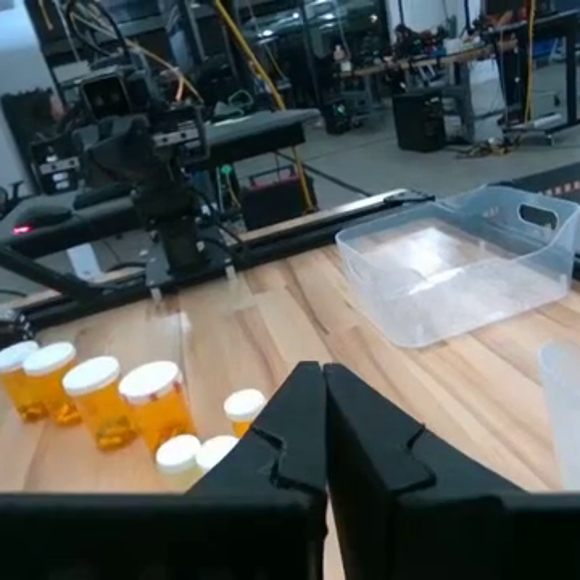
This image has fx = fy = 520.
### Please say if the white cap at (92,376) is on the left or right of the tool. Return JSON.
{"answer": "left"}

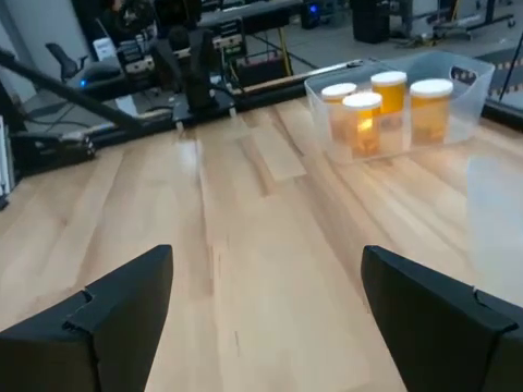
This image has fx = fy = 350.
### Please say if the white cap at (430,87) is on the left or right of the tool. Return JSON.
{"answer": "right"}

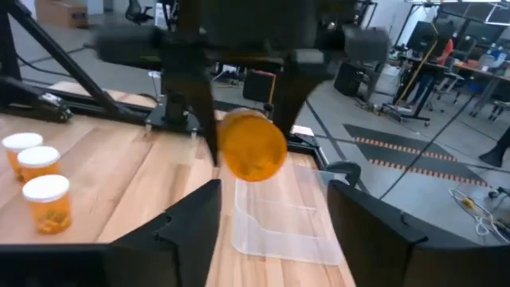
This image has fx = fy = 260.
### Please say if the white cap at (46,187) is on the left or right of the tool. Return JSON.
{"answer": "left"}

